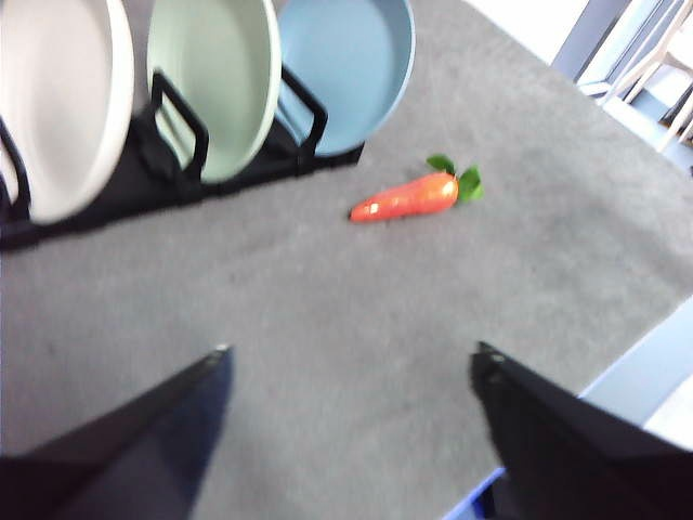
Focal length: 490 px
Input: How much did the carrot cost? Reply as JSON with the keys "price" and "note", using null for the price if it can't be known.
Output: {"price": null, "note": "The photo doesn't show what the carrot cost, so I can't tell."}
Input: What distance separates the green plate at pixel (214, 86) from the camera?
Output: 49.2 cm
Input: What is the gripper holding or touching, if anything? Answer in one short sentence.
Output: The gripper isn't holding or touching anything.
Input: What's the distance from my viewpoint to the rack at pixel (174, 163)?
Output: 49.2 cm
Input: Can you tell if point (538, 388) is more than 6 cm away from the camera?
Output: yes
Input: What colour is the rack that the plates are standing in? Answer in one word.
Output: Black
Input: Which object, the carrot at pixel (412, 197) or point (422, 397), has more distance to the camera?
Output: the carrot at pixel (412, 197)
